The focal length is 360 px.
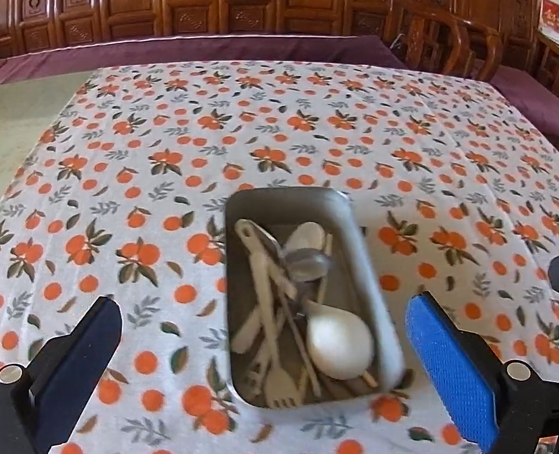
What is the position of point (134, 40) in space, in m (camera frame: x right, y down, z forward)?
(-0.542, -0.692, 1.124)

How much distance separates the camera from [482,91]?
0.737 meters

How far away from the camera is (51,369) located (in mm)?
71

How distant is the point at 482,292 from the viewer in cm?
33.8

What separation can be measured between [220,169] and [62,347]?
383 mm

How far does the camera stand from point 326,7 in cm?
118.4

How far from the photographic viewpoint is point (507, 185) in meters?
0.473

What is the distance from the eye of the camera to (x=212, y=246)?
362 millimetres

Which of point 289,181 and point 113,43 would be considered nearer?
point 289,181

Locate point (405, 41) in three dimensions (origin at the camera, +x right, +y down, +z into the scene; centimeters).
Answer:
(46.4, -65.8, 110.0)

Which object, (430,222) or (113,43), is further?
(113,43)

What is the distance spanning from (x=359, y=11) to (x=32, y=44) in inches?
55.20

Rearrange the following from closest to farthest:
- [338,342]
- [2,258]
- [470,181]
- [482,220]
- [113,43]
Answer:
[338,342], [2,258], [482,220], [470,181], [113,43]

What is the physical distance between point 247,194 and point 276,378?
17.4cm

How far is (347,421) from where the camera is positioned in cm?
24.9

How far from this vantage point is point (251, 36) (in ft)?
3.807

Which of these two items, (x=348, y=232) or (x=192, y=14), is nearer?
(x=348, y=232)

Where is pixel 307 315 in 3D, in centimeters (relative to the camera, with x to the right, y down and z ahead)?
(2.4, 7.4, 28.9)

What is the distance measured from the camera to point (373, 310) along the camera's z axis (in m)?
0.284

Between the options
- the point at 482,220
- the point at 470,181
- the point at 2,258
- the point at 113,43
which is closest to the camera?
the point at 2,258

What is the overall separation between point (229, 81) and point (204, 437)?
600 millimetres

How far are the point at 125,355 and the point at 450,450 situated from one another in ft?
0.934

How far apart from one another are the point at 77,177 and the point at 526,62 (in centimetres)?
187.1
